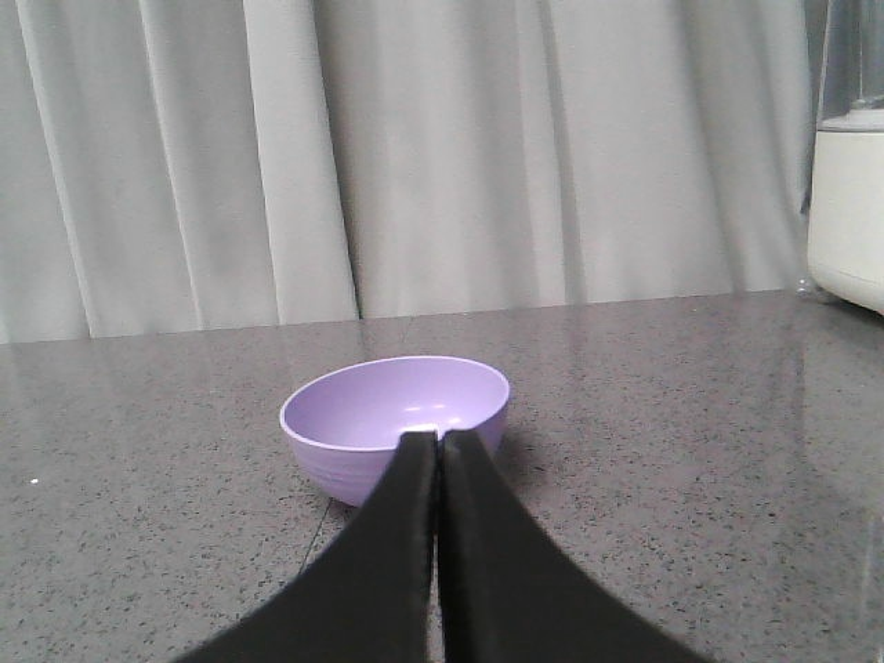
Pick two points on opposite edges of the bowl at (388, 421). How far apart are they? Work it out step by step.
Physical size ≈ 13.0 cm
Opposite edges: (296, 457), (505, 377)
Size in the image = √((505 − 296)² + (457 − 377)²) = 224 px
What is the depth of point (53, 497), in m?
0.447
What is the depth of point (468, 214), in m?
0.755
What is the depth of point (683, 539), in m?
0.340
